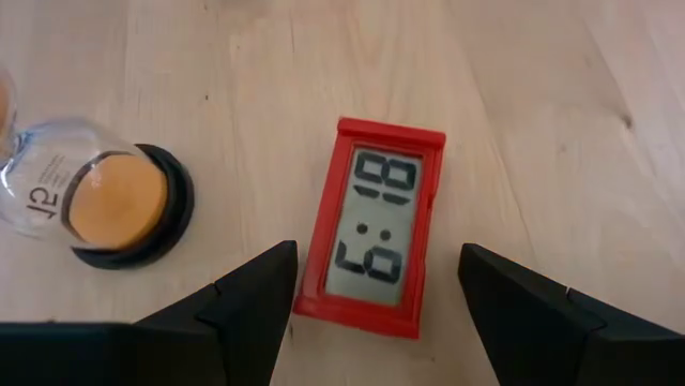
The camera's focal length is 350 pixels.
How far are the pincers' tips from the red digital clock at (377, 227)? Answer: Around 1.1cm.
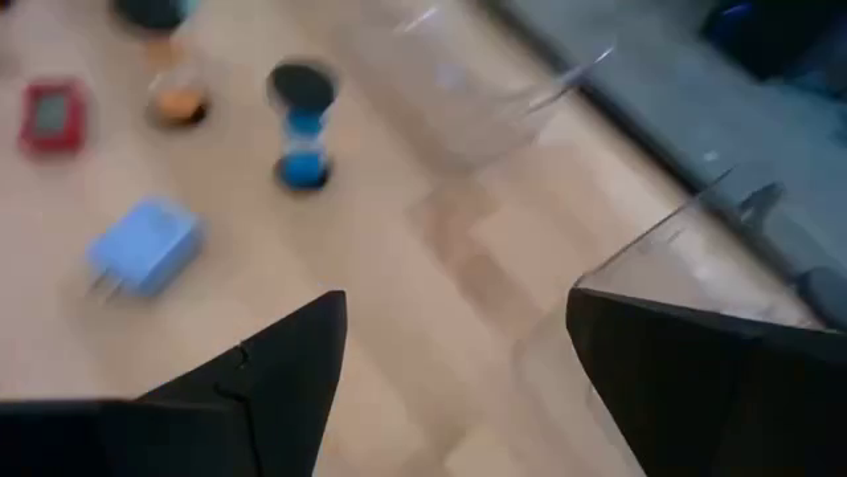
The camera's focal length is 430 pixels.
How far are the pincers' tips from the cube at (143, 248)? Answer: Around 26.2cm.
